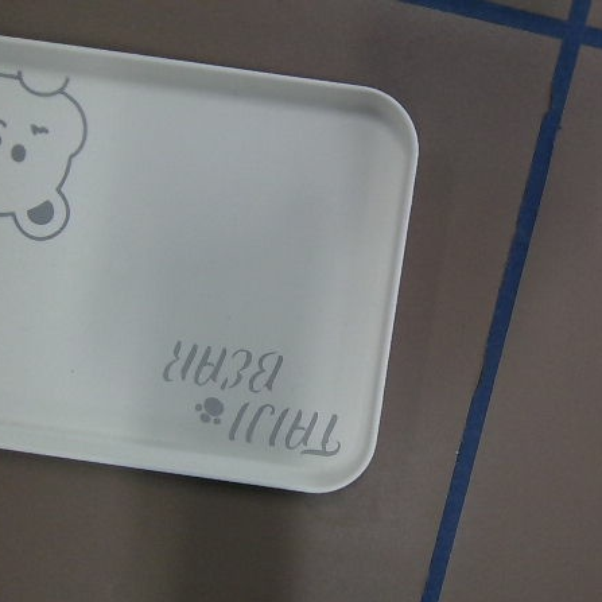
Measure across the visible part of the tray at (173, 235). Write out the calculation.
Physical span ≈ 22.6 cm
Edge pixels: (125, 464), (182, 61)
Span in the image = sqrt((182 - 125)^2 + (464 - 61)^2) = 407 px
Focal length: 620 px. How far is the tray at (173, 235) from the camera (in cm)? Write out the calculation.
Depth = focal length * physical span / span in the image = 620 * 22.6 / 407 = 34.4 cm
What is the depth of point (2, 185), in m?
0.347
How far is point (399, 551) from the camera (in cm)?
36.2
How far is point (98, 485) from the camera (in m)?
0.359
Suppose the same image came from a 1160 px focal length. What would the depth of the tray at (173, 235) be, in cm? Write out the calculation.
Depth = focal length * physical span / span in the image = 1160 * 22.6 / 407 = 64.4 cm
